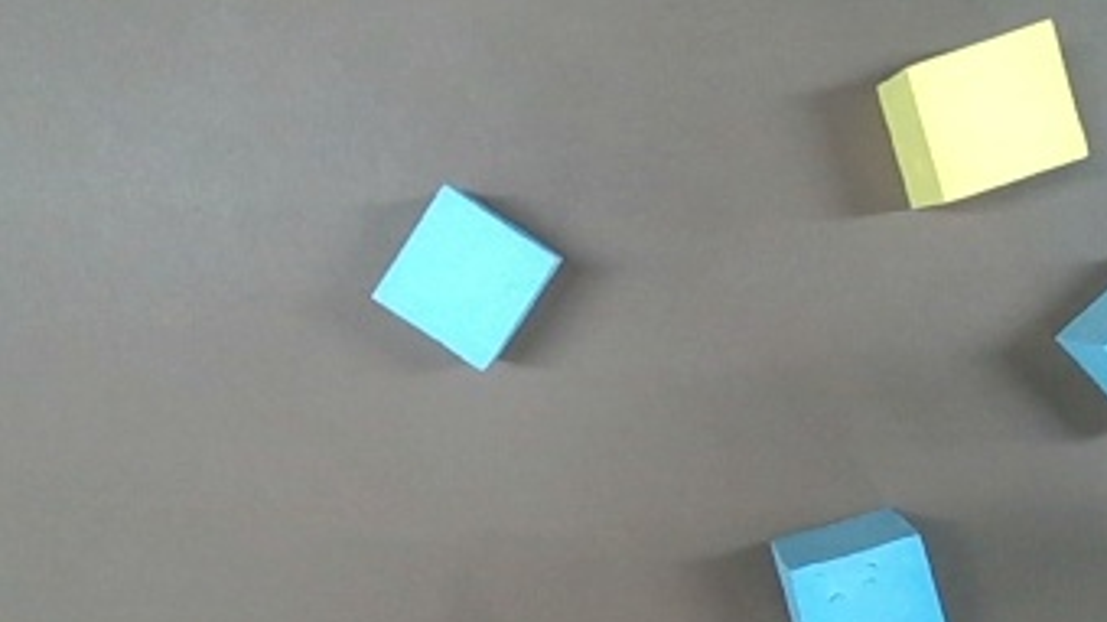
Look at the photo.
**Question:** Assuming grippers parked at each side edge of the image and the closer one picks things up, will the left gripper pick up the yellow cube at pixel (981, 115)?
**Answer:** no

**Question:** Tearing strips off a print of this image starting at its top, which of the light blue block at pixel (857, 578) or the yellow cube at pixel (981, 115) is torn away first?
**Answer:** the yellow cube

**Question:** Is the pixel column number of the yellow cube at pixel (981, 115) higher than that of the image's centre column?
**Answer:** yes

